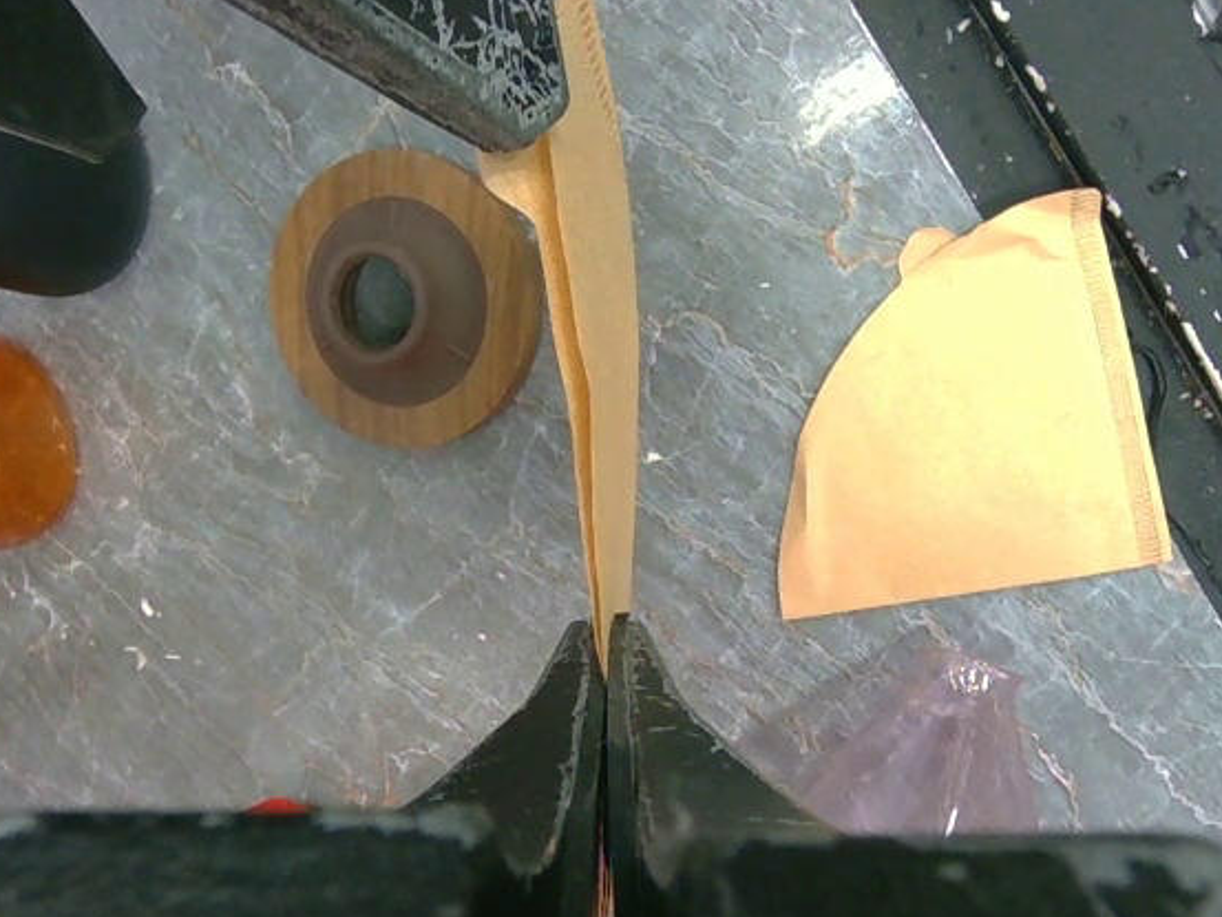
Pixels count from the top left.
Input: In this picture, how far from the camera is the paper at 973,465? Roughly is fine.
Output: The paper at 973,465 lies at roughly 29 cm from the camera.
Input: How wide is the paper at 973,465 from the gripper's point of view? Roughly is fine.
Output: Edge to edge, the paper at 973,465 spans 10 cm.
